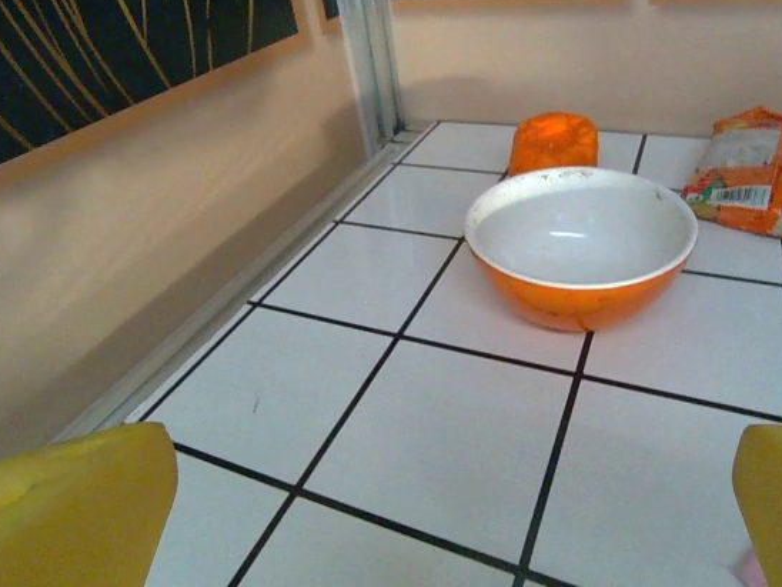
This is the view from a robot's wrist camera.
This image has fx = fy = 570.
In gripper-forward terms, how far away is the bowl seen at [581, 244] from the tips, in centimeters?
22.4 cm.
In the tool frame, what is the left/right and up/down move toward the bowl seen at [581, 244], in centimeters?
7.6 cm right / 7.1 cm down.
